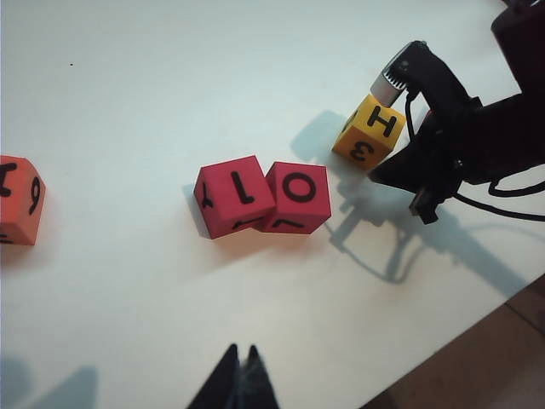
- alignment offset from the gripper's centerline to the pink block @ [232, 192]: left by 3.2 centimeters and down by 6.5 centimeters
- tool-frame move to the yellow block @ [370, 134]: right by 9.7 centimeters, down by 4.7 centimeters and forward by 31.3 centimeters
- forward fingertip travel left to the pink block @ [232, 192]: 21.9 centimeters
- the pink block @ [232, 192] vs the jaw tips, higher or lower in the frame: higher
